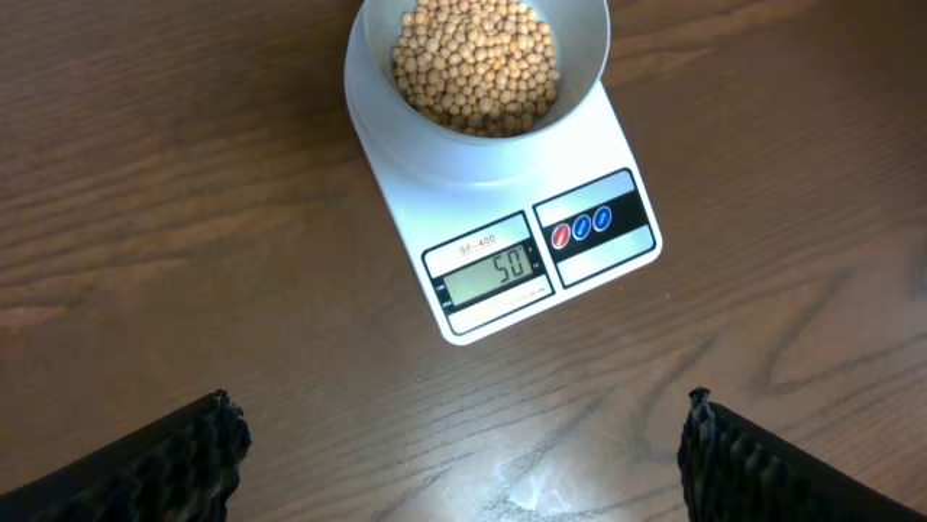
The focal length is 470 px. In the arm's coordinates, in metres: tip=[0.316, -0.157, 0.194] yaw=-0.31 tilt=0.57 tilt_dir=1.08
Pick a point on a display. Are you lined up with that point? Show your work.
Display: pixel (503, 268)
Where the gripper would land: (428, 347)
Error right in the picture: about 0.044 m
Error up in the picture: about 0.049 m
Picture right, in the arm's axes = (cos(yaw), sin(yaw)) = (cos(-0.31), sin(-0.31)) = (0.952, -0.305)
Picture up, in the arm's axes = (-sin(yaw), cos(yaw)) = (0.305, 0.952)
Move = error right * picture right + error up * picture up = 0.044 * (0.952, -0.305) + 0.049 * (0.305, 0.952) = (0.057, 0.033) m
Goal = tip + move = (0.316, -0.157) + (0.057, 0.033) = (0.373, -0.124) m
Distance to move = sqrt(0.057^2 + 0.033^2) = 0.066 m
Lined up (within 0.02 m)? 0.066 >= 0.02, so no
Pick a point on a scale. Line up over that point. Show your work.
Scale: pixel (523, 212)
Where the gripper would land: (428, 347)
Error right in the picture: about 0.055 m
Error up in the picture: about 0.083 m
Picture right, in the arm's axes = (cos(yaw), sin(yaw)) = (cos(-0.31), sin(-0.31)) = (0.952, -0.305)
Picture up, in the arm's axes = (-sin(yaw), cos(yaw)) = (0.305, 0.952)
Move = error right * picture right + error up * picture up = 0.055 * (0.952, -0.305) + 0.083 * (0.305, 0.952) = (0.078, 0.062) m
Goal = tip + move = (0.316, -0.157) + (0.078, 0.062) = (0.394, -0.095) m
Distance to move = sqrt(0.078^2 + 0.062^2) = 0.100 m
Lined up already (within 0.02 m)? 0.100 >= 0.02, so no
